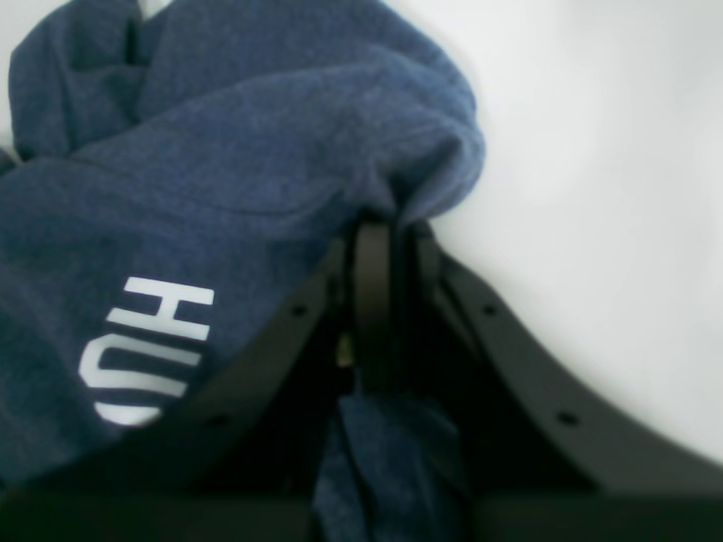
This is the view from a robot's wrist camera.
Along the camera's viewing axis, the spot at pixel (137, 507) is 0.040 meters out.
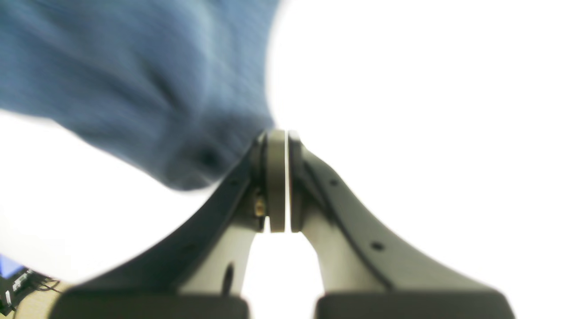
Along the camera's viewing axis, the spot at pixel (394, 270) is 0.050 meters out.
